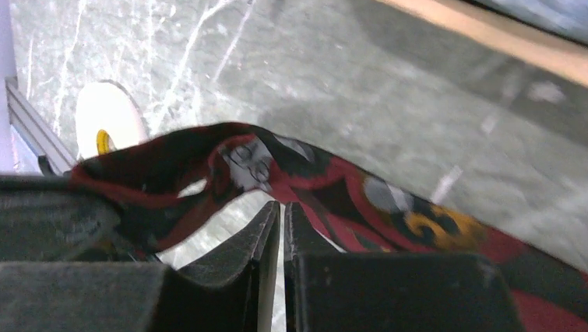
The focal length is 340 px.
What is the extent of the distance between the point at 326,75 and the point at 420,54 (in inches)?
1.72

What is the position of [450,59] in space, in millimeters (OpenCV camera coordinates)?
(58, -39, 124)

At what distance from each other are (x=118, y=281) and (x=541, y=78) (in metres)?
0.13

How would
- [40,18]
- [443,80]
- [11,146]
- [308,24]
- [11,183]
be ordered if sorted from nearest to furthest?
[11,183] → [443,80] → [308,24] → [40,18] → [11,146]

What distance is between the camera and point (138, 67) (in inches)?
10.04

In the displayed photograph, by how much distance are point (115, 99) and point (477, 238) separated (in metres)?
0.28

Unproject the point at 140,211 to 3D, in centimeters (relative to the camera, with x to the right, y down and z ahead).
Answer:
(-5.7, 1.7, 12.5)

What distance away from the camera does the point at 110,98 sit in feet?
0.94

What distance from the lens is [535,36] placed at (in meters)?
0.07

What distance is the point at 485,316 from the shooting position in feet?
0.10

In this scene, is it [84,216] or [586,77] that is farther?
[84,216]

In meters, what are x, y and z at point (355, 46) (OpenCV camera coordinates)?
(0.027, -0.052, 0.145)

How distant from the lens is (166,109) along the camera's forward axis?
24.5cm

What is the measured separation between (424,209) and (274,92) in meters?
0.10

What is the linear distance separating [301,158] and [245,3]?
87 mm

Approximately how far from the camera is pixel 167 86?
23.8 centimetres

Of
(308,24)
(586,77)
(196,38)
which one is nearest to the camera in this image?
(586,77)

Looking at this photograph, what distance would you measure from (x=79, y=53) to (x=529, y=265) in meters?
0.37

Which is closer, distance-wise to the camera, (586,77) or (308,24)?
(586,77)

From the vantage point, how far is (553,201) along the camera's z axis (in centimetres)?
11.4

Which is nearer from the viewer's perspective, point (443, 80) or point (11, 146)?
point (443, 80)

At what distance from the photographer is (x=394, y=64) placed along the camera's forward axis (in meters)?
0.14

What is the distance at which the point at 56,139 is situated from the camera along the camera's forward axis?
1.320 feet
